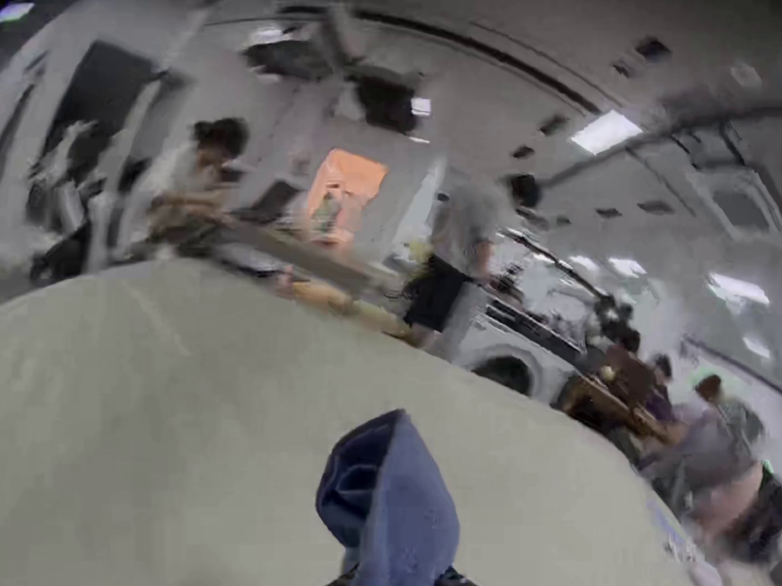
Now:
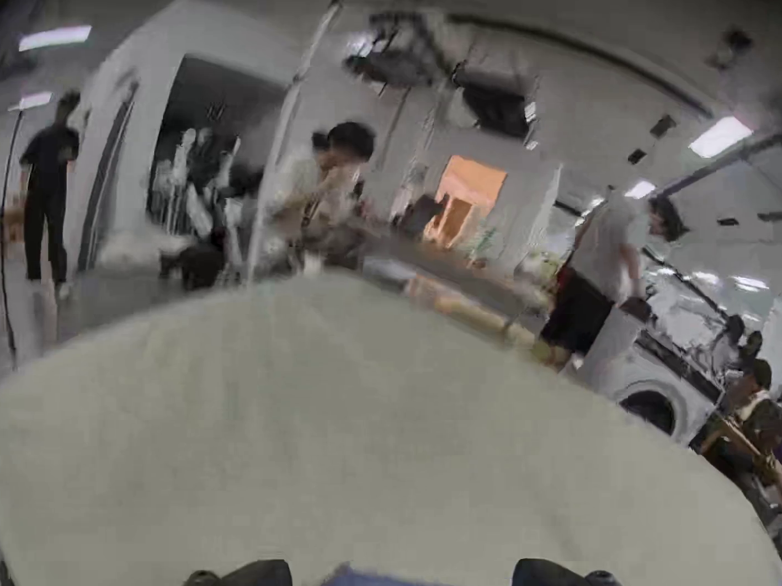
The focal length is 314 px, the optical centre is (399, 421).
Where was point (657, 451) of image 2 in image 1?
[501, 407]
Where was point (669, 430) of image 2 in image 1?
[527, 392]
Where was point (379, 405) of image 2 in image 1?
[174, 367]
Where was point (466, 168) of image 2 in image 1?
[346, 161]
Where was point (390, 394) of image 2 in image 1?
[187, 358]
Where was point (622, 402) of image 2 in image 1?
[478, 370]
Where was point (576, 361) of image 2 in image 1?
[435, 336]
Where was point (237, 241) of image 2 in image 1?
[102, 236]
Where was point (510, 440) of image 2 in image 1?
[305, 392]
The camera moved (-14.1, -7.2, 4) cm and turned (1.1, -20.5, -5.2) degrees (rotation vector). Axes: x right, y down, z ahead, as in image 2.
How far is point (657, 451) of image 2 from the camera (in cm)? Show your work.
Match in image 1: (501, 407)
Lens distortion: too large to triangulate
Estimated depth: about 72.2 cm
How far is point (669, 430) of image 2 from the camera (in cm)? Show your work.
Match in image 1: (527, 392)
Lens distortion: too large to triangulate
Estimated depth: about 114.9 cm
